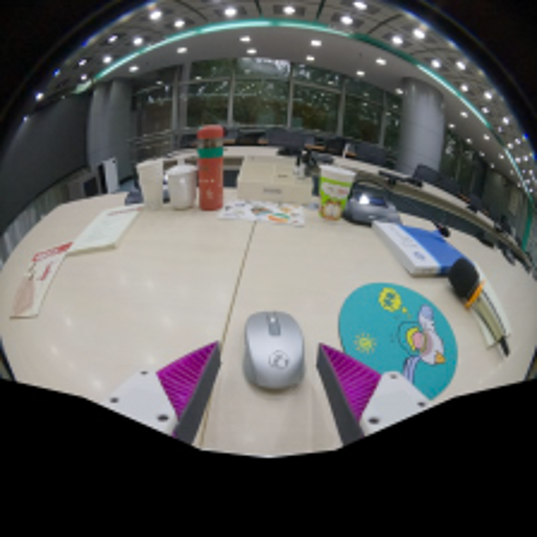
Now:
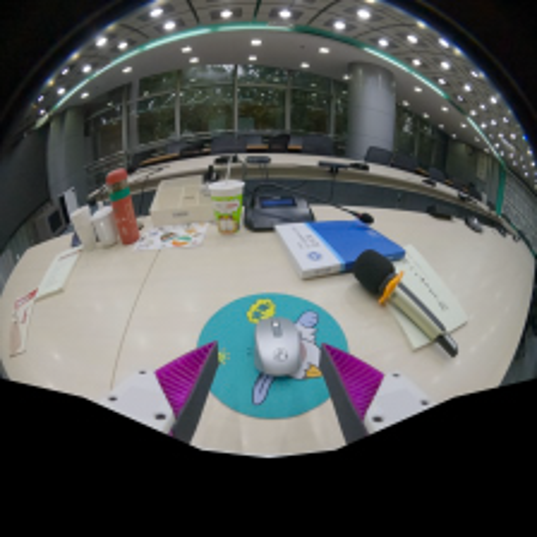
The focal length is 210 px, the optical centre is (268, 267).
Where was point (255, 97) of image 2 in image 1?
[306, 97]
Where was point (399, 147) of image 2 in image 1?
[442, 169]
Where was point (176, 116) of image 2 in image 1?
[229, 104]
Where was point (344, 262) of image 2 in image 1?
[440, 266]
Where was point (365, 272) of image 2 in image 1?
[459, 277]
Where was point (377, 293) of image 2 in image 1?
[465, 297]
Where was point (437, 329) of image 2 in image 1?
[501, 332]
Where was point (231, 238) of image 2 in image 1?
[333, 225]
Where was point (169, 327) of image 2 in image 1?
[297, 306]
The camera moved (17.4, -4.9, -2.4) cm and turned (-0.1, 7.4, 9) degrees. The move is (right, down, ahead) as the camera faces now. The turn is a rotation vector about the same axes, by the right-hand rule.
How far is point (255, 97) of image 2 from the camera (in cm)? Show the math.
Same point in image 1: (306, 97)
Lens distortion: too large to triangulate
Depth by eye ~ 375.4 cm
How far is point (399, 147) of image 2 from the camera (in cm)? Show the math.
Same point in image 1: (442, 169)
Lens distortion: too large to triangulate
Depth by eye ~ 419.9 cm
